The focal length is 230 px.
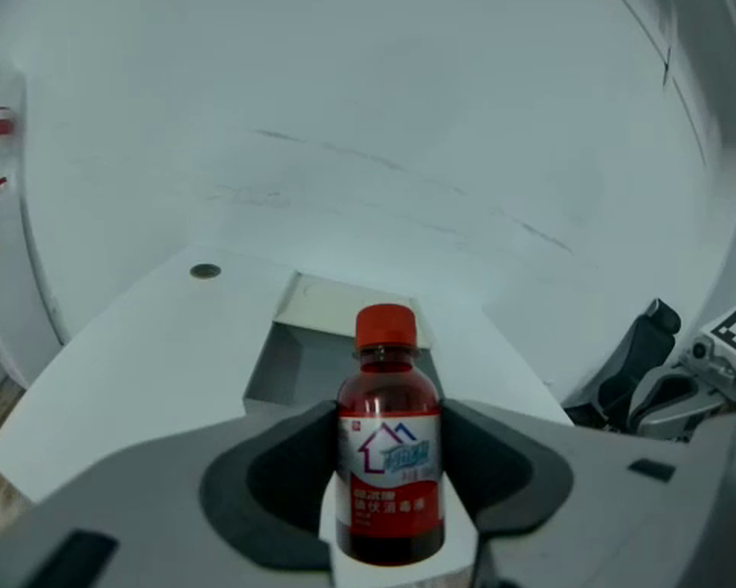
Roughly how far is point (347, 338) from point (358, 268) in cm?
30.2

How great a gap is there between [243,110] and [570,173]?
823mm

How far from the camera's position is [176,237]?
46.7 centimetres

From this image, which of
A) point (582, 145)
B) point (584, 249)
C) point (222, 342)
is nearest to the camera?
point (222, 342)

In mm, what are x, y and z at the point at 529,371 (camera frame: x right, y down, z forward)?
(365, 181, 440)

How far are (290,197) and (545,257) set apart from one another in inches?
28.99

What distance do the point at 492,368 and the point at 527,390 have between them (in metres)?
0.088

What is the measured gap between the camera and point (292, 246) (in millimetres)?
519

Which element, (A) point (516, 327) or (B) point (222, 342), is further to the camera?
(A) point (516, 327)

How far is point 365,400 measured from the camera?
0.275 ft

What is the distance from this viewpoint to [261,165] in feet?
1.395

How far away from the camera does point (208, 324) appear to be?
0.301 metres

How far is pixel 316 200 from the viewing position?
475 millimetres

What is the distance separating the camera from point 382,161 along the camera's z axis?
44.5cm

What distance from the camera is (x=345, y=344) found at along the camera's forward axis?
0.975 ft

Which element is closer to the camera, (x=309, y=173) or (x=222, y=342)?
(x=222, y=342)

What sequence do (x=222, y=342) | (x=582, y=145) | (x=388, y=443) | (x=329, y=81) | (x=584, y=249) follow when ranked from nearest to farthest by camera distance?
1. (x=388, y=443)
2. (x=222, y=342)
3. (x=329, y=81)
4. (x=582, y=145)
5. (x=584, y=249)

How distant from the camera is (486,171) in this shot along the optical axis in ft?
1.527

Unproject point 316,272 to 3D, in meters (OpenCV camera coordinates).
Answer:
(-0.125, -0.052, 0.557)

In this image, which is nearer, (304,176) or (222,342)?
(222,342)

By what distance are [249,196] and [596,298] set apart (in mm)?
1258

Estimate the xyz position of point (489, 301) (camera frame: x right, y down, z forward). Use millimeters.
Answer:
(377, 24, 660)

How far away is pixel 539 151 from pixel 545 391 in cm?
58.1
